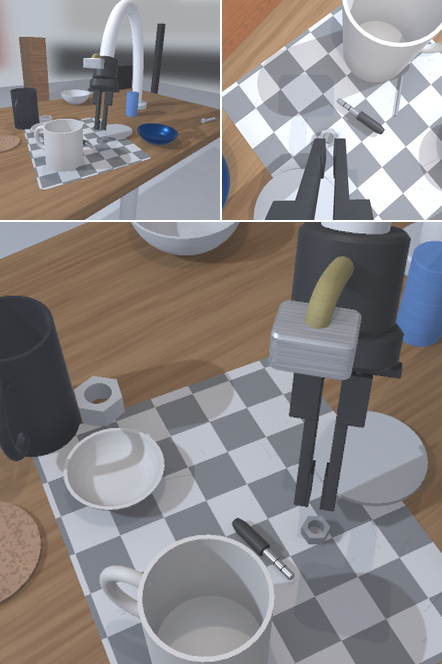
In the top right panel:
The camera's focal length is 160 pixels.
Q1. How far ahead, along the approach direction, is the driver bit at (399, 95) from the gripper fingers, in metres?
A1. 0.048

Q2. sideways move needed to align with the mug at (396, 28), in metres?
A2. right 0.081

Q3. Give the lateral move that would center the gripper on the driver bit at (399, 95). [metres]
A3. right 0.081

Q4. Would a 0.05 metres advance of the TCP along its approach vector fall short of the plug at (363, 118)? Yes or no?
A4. no

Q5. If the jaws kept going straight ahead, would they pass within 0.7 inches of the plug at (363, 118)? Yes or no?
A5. no

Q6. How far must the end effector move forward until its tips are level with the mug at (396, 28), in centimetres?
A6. 8.4

